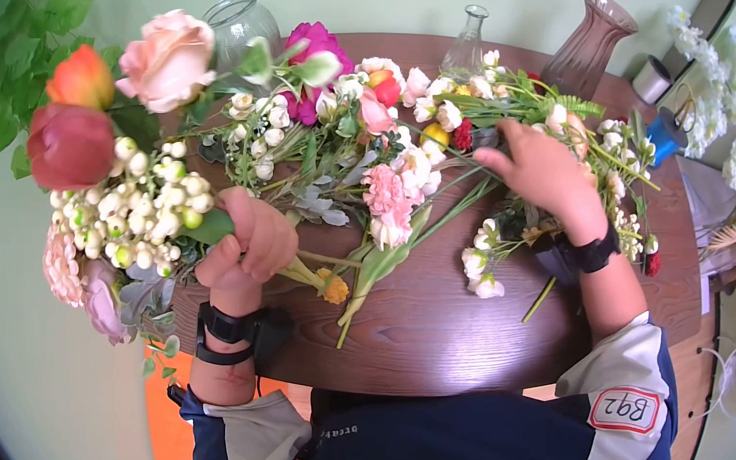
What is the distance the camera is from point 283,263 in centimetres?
22.6

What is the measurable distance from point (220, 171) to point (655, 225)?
2.487 ft

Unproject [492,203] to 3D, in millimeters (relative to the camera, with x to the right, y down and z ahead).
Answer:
(169, -33, 372)

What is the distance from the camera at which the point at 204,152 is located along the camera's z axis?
15.89 inches

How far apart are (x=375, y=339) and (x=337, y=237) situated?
13.5cm

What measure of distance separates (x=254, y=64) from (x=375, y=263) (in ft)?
0.840

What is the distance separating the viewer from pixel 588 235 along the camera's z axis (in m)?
0.226

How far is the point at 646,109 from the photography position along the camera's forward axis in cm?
42.8

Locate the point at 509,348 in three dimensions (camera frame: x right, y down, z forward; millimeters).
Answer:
(172, 151, 313)

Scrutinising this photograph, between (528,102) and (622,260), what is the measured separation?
25.8 cm

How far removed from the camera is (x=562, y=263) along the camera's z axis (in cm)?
27.1

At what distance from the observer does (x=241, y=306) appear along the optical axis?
24.9 centimetres

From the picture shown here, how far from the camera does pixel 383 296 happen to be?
34.5 cm

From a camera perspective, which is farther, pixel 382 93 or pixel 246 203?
pixel 382 93

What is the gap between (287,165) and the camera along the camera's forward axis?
15.89 inches

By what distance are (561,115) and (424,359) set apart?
1.099 feet

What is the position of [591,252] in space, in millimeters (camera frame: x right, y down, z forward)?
(219, 28, 229)

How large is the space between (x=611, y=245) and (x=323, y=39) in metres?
0.417

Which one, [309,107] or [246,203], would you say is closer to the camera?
[246,203]

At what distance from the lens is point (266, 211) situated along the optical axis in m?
0.207
